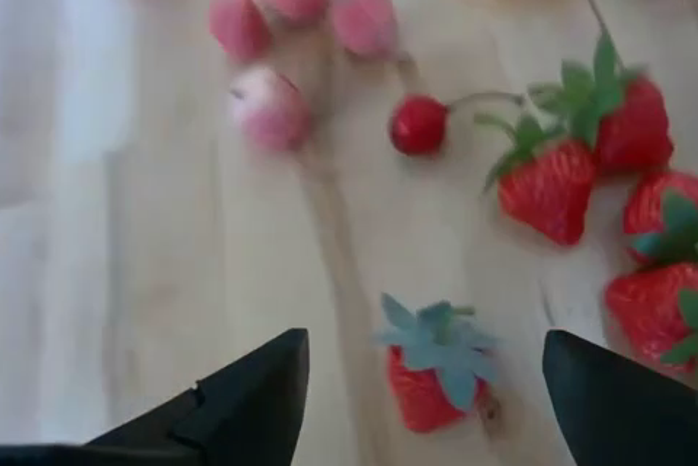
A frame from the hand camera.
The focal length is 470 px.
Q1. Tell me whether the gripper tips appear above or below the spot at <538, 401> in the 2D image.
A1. Above.

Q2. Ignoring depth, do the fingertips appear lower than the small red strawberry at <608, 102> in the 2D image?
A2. Yep.

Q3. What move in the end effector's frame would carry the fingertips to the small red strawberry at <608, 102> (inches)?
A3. 2.5 in to the right, 2.1 in up, 2.7 in forward.

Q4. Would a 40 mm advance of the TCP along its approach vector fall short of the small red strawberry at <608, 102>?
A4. Yep.

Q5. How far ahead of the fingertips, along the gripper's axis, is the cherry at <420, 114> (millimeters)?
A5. 87 mm.

